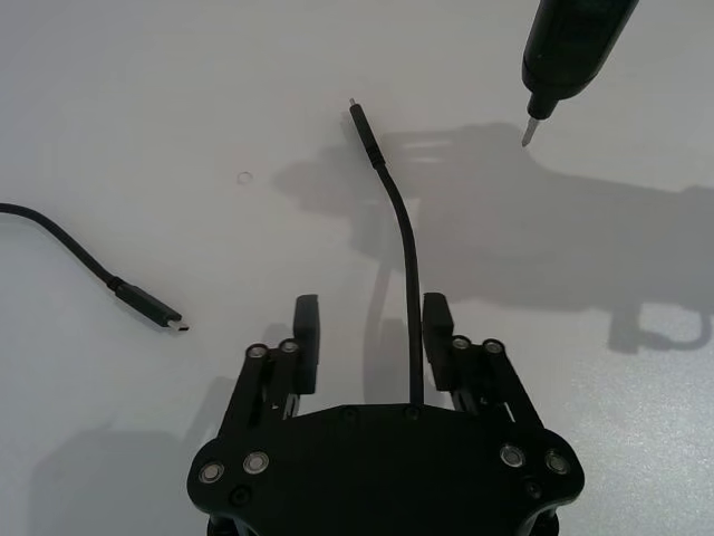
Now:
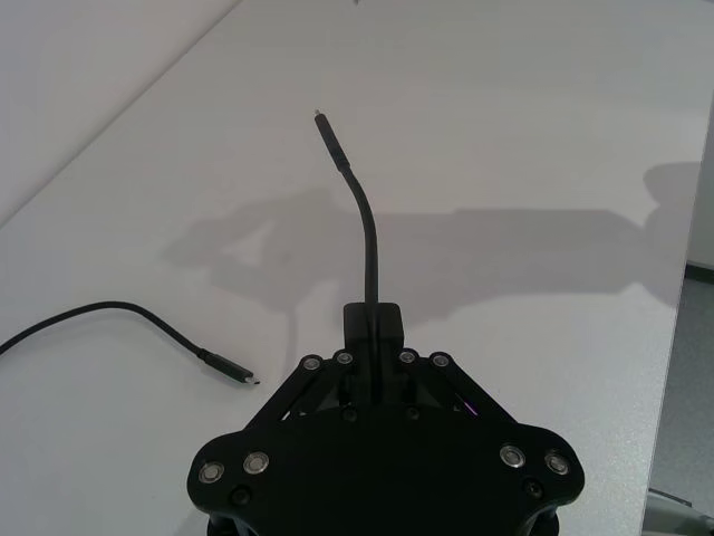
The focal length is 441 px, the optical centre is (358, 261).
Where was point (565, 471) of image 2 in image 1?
on the gripper
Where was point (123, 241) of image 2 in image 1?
[31, 119]
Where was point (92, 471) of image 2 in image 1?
out of view
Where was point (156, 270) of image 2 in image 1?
[71, 163]
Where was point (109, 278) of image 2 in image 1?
[6, 167]
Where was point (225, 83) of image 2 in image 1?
out of view
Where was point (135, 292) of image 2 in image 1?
[38, 188]
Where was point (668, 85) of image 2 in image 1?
out of view
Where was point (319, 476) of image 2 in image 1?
on the gripper
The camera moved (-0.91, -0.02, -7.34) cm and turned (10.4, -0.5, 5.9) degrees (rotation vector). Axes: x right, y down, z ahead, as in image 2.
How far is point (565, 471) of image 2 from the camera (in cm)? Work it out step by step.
Match in image 1: it moves with the camera, so can't triangulate
Depth ≈ 9.8 cm
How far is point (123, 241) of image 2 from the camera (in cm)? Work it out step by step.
Match in image 1: (31, 119)
Lens distortion: small
With the camera's turn undone = (31, 119) rotated by (-10.4, 0.5, -5.9) degrees = (39, 236)
Disparity in x = 39 - 123 = -84 px
Pixels from centre = 39 - 358 = -319 px
Depth = (focal length · move right - pixels from centre · move ahead) / disparity = (441 · (-0.91) - (-319) · (-7.34)) / (-84) = (-401.31 - 2341.46) / (-84) = -2742.77 / (-84) = 32.7 cm
